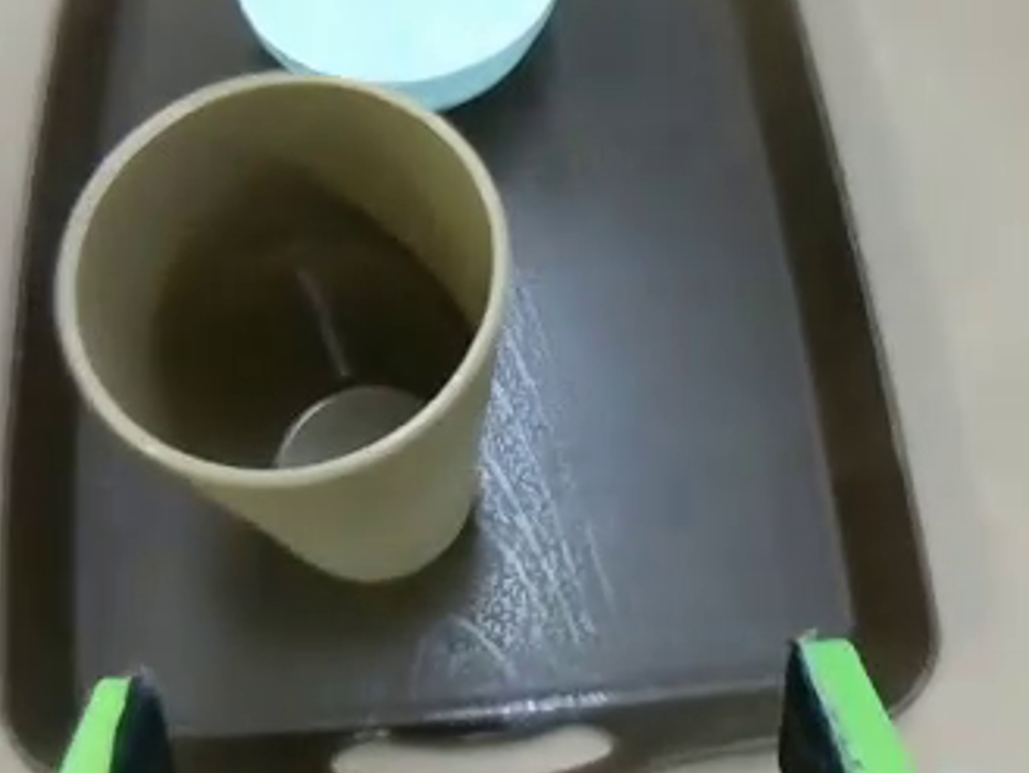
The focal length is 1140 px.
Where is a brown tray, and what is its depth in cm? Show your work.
Position in the image: (692, 483)
Opposite edges: (14, 390), (842, 208)
Apparent span = sqrt((842 - 14)**2 + (390 - 208)**2) = 848 px
True span ~ 28.6 cm
Distance from the camera = focal length * true span / apparent span = 1140 * 28.6 / 848 = 38.4 cm
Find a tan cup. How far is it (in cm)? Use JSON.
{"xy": [283, 270], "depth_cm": 28.7}
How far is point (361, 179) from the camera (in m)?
0.253
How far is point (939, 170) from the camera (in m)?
0.424
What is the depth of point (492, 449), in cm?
36.4
